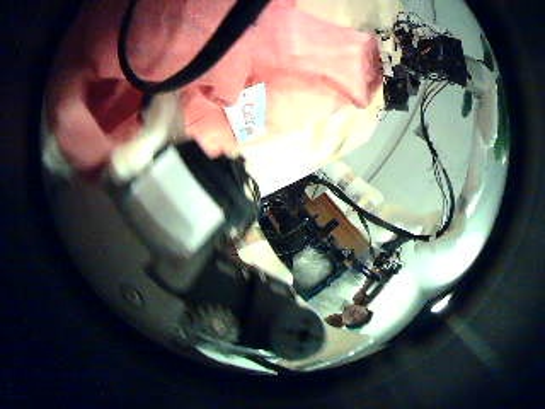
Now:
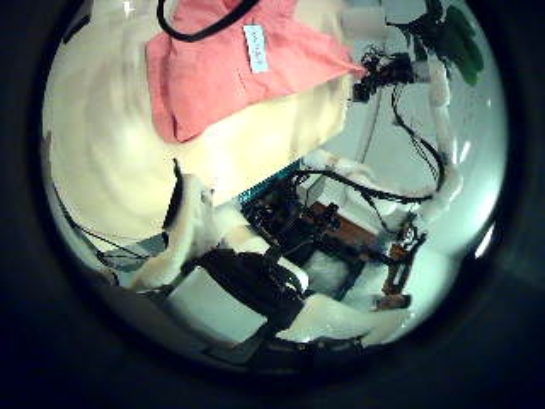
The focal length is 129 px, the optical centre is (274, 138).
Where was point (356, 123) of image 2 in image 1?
[384, 131]
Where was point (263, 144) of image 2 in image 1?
[285, 163]
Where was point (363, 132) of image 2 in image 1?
[388, 142]
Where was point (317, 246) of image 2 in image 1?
[312, 241]
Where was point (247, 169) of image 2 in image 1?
[266, 182]
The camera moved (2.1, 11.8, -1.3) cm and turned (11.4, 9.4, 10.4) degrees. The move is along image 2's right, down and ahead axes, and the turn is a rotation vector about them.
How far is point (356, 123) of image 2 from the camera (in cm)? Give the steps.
Match in image 1: (384, 131)
Lens distortion: too large to triangulate
Depth ≈ 110.7 cm
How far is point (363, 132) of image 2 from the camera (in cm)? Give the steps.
Match in image 1: (388, 142)
Lens distortion: too large to triangulate
Depth ≈ 108.4 cm
